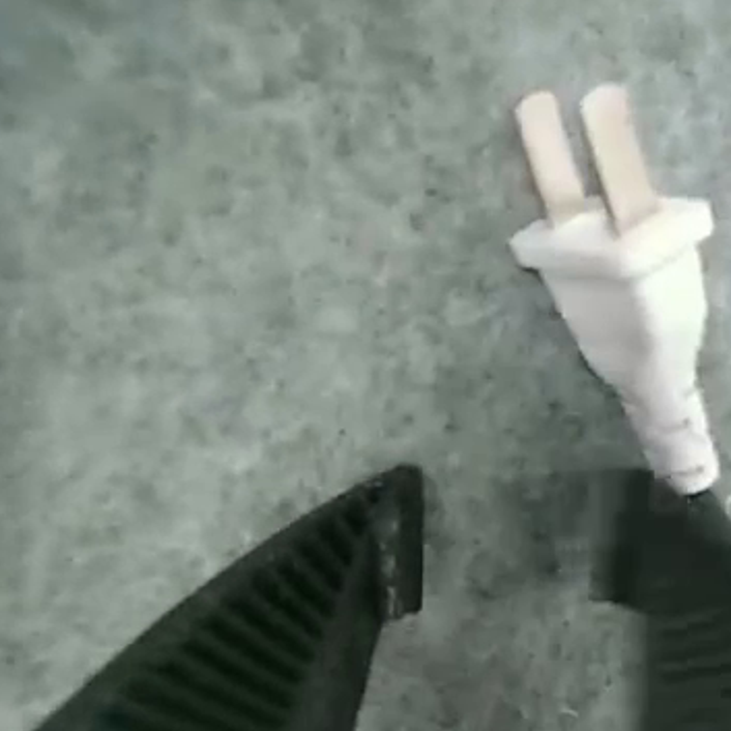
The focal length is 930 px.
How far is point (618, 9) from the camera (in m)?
0.118
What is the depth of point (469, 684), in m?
0.125
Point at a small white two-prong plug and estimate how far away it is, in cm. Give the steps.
Pixel: (632, 293)
Endpoints: (568, 324), (711, 232)
Span in pixels = sqrt((711 - 568)**2 + (324 - 232)**2) = 170 px
True span ~ 2.1 cm
Distance from the camera = focal length * true span / span in pixels = 930 * 2.1 / 170 = 11.5 cm
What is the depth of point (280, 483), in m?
0.111
